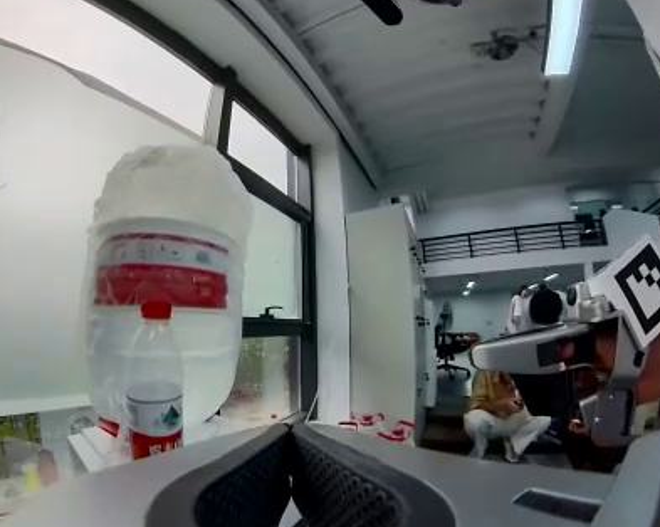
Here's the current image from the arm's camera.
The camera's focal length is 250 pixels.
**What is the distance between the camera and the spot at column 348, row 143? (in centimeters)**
around 228.9 cm

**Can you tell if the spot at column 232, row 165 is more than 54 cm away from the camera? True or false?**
true

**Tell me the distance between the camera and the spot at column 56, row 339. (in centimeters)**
around 46.0 cm

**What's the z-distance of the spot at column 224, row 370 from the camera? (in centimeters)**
around 34.0 cm

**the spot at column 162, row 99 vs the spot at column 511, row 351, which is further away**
the spot at column 162, row 99

